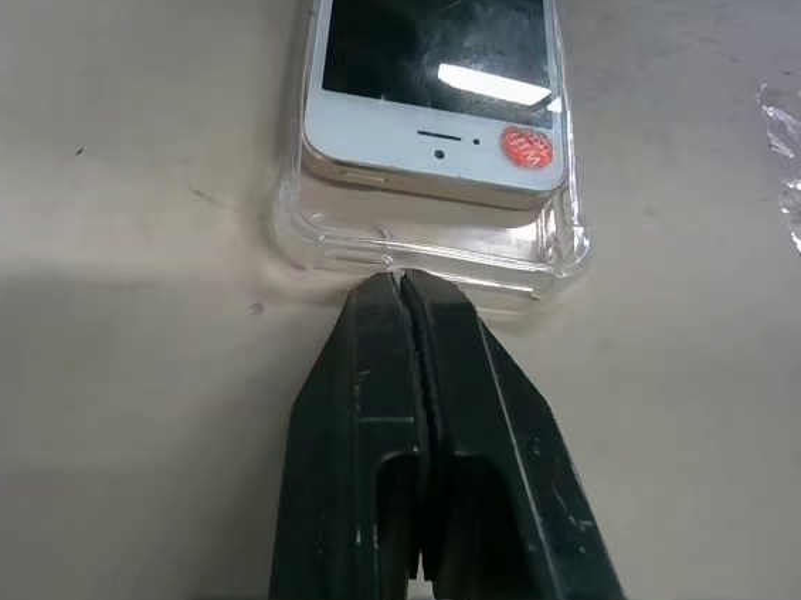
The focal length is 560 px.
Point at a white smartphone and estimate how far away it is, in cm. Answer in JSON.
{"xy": [434, 98], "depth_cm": 11.6}
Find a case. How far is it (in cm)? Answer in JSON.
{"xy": [329, 226], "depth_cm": 10.8}
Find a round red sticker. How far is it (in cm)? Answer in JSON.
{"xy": [528, 148], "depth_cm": 11.5}
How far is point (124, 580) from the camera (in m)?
0.078
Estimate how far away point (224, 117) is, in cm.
11.5
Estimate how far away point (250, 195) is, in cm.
10.9
